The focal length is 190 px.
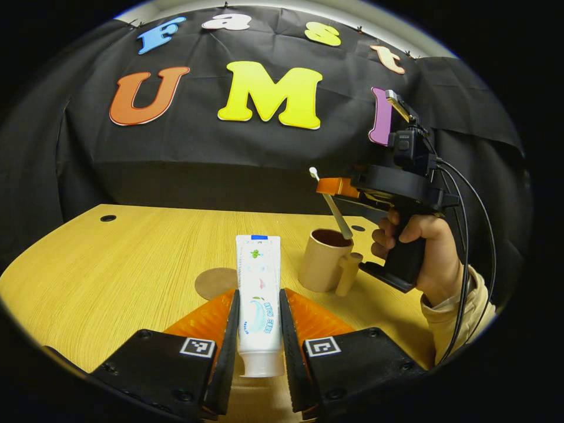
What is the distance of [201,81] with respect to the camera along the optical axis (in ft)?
1.431

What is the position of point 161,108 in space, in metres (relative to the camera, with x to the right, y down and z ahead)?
(-0.368, -0.381, 0.420)

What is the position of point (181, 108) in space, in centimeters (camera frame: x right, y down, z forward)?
(-30.4, -37.6, 44.6)

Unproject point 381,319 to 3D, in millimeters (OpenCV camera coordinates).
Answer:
(163, 188, 217)

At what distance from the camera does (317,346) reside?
60 millimetres

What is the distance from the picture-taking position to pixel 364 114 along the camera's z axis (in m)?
0.599

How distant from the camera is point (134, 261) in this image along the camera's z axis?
25.0 centimetres

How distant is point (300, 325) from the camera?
88mm

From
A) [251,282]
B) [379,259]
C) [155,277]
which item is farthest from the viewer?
[379,259]

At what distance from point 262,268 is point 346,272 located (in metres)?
0.164

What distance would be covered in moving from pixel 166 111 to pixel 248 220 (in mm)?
484

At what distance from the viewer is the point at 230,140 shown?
1.733ft

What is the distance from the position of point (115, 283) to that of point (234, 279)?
0.663ft

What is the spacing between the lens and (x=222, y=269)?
297 mm

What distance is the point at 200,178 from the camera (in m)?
0.533

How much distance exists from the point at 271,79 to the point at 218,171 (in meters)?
0.418

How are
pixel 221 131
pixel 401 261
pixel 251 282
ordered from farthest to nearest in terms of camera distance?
pixel 221 131, pixel 401 261, pixel 251 282

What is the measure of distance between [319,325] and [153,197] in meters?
0.617

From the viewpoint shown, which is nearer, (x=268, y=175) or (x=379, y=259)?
(x=379, y=259)

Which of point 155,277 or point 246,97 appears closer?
point 155,277

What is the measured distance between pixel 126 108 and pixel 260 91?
0.466 meters

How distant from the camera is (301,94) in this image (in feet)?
1.762
